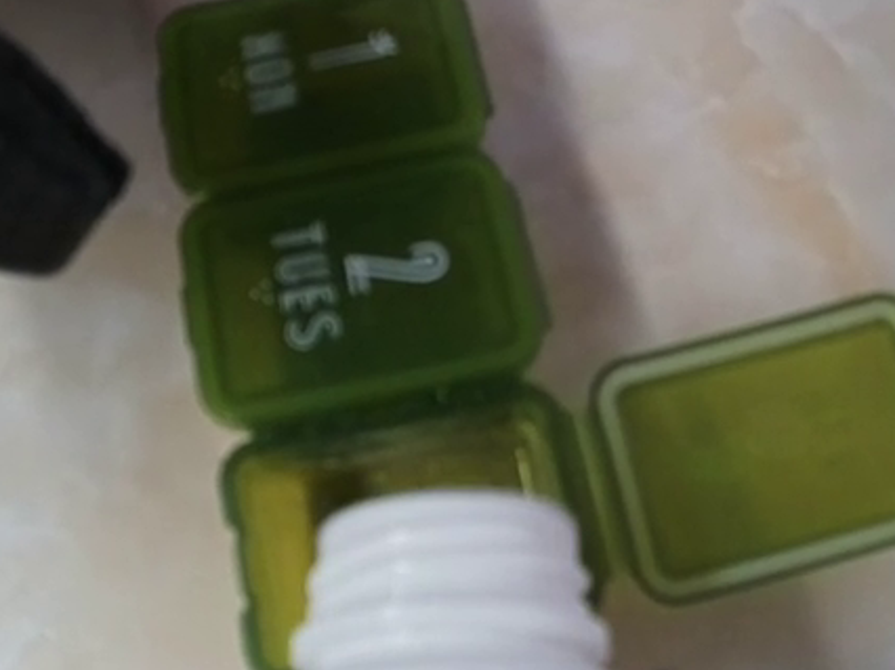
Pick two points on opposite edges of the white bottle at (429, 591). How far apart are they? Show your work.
Physical span: about 2.5 cm
Opposite edges: (309, 591), (585, 591)
Apparent span = 585 - 309 = 276 px
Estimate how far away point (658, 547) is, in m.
0.114
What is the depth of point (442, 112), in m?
0.133
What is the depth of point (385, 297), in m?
0.123
